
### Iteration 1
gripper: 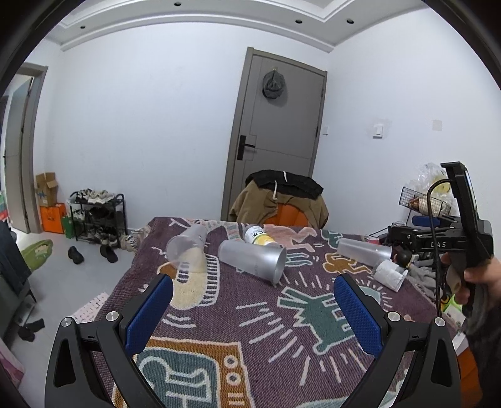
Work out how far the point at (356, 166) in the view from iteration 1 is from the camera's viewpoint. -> ~128.3 cm

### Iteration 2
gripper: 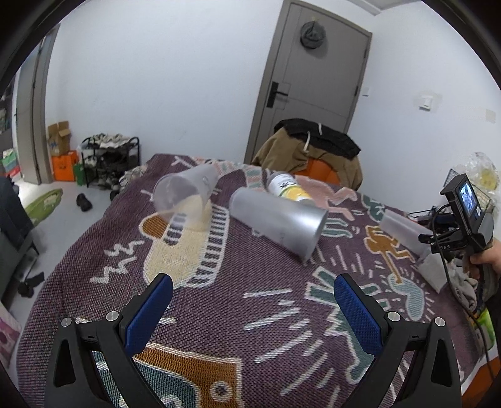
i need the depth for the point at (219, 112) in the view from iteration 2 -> ~143.9 cm
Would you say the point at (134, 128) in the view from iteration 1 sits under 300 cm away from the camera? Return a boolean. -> true
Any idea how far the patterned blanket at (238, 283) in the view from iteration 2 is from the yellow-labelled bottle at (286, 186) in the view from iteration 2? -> ~21.0 cm
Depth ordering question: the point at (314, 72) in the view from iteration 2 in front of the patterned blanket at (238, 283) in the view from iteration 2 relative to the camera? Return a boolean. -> false
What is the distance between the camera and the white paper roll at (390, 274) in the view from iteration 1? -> ~42.0 cm
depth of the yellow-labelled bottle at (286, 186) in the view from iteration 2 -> ~36.5 cm
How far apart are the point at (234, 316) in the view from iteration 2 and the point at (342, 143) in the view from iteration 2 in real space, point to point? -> ~105.5 cm
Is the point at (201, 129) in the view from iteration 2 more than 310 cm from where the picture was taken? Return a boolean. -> false
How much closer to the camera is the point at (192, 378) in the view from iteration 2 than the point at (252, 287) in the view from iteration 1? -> 27.4 cm
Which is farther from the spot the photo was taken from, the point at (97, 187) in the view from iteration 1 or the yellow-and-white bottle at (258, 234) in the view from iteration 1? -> the point at (97, 187) in the view from iteration 1
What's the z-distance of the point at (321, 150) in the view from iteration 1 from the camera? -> ~177.3 cm
